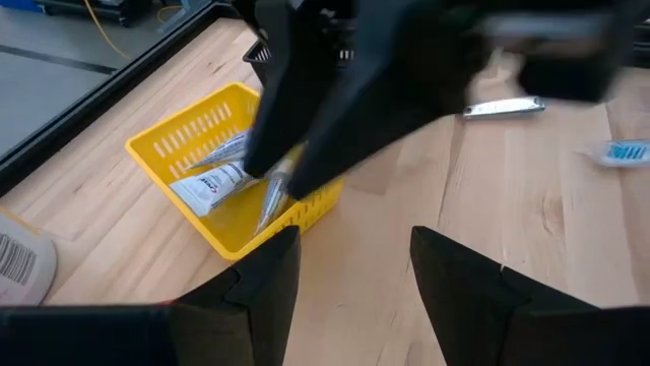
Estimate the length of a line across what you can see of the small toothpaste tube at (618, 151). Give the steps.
Physical span ≈ 2.1 cm
Edge pixels: (618, 140), (618, 166)
Apparent span = 166 - 140 = 26 px
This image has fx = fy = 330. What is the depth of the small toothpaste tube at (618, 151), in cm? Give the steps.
Depth = focal length × physical span / apparent span = 330 × 2.1 / 26 = 26.7 cm
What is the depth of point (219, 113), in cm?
30.2
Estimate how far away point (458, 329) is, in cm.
7.6
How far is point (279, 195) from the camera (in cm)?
25.0
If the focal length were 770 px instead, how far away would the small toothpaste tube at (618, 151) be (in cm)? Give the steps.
Depth = focal length × physical span / apparent span = 770 × 2.1 / 26 = 62.2 cm
